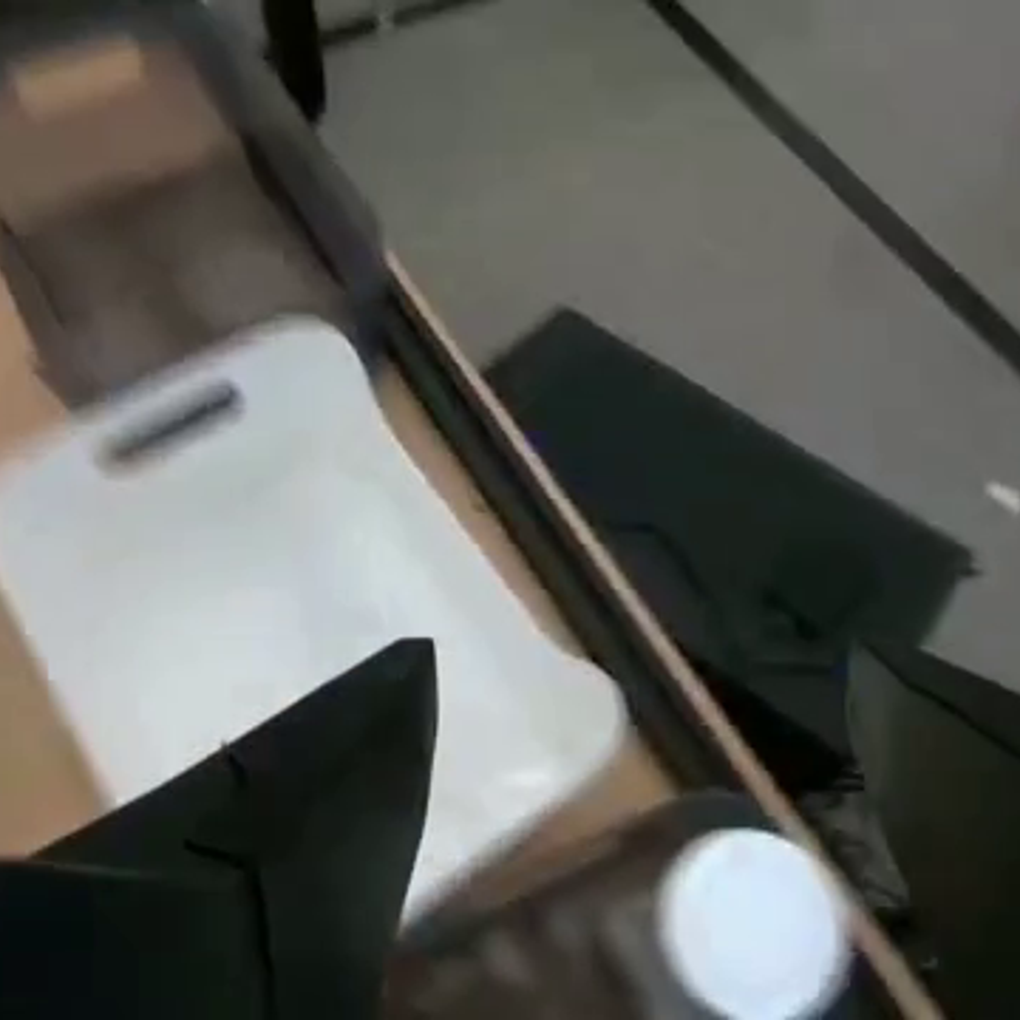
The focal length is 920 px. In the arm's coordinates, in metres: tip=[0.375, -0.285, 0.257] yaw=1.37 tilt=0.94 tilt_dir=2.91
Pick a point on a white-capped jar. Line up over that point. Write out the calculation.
White-capped jar: at (755, 922)
Spot straight below the gripper: (556, 954)
Gap right in the image ≈ 0.044 m
Gap up in the image ≈ -0.006 m (measured parallel to the ground, though from here the point appears above the landing spot)
Image right, in the arm's axes = (cos(yaw), sin(yaw)) = (cos(1.37), sin(1.37)) = (0.199, 0.980)
Image up, in the arm's axes = (-sin(yaw), cos(yaw)) = (-0.980, 0.199)
Move = gap right * image right + gap up * image up = 0.044 * (0.199, 0.980) + (-0.006) * (-0.980, 0.199) = (0.015, 0.042) m
Target = tip + move = (0.375, -0.285) + (0.015, 0.042) = (0.390, -0.243) m
Length of the move = sqrt(0.015^2 + 0.042^2) = 0.045 m
Lined up to begin with (within 0.02 m)? 0.045 >= 0.02, so no
